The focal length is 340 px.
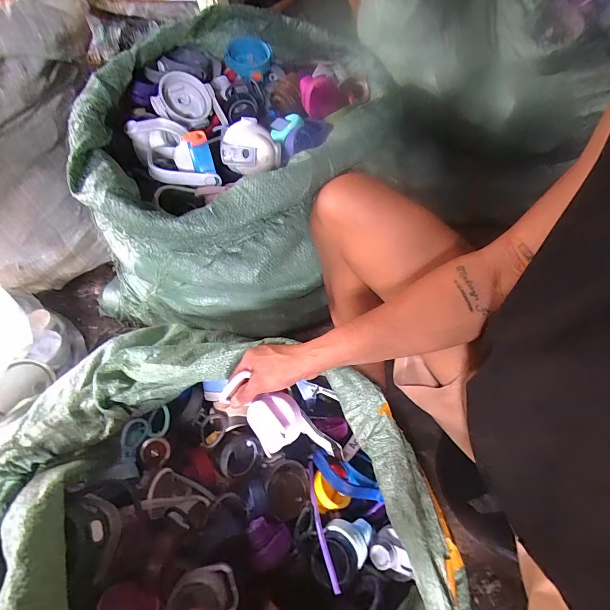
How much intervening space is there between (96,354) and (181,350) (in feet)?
0.597

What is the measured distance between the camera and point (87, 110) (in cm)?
49.9

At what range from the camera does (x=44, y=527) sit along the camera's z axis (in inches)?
13.50

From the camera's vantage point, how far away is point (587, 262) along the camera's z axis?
24.1cm

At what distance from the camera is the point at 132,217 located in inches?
15.45

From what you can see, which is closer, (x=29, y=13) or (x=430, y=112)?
(x=29, y=13)

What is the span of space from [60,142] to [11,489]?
67.0 cm

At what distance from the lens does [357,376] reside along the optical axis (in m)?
0.488

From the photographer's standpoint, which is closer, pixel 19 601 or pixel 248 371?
pixel 19 601

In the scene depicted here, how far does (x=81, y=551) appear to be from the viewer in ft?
1.220

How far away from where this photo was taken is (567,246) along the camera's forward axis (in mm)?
253

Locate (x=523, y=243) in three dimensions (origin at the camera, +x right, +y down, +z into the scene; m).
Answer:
(0.203, -0.057, 0.315)

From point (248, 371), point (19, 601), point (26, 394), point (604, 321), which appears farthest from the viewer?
point (26, 394)

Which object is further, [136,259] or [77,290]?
[77,290]

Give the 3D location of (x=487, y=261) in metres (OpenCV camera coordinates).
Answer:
(0.197, -0.047, 0.367)

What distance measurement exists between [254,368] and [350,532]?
0.303m

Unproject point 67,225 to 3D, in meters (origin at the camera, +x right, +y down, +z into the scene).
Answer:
(-0.552, -0.184, 0.787)

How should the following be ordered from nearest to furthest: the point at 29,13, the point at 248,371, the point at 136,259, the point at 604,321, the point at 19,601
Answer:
1. the point at 604,321
2. the point at 19,601
3. the point at 248,371
4. the point at 136,259
5. the point at 29,13

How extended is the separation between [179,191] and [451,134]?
660mm

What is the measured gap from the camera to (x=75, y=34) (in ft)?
2.184

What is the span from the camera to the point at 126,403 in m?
0.493

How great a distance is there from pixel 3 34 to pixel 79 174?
1.170 feet

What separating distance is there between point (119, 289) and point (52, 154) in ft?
1.014
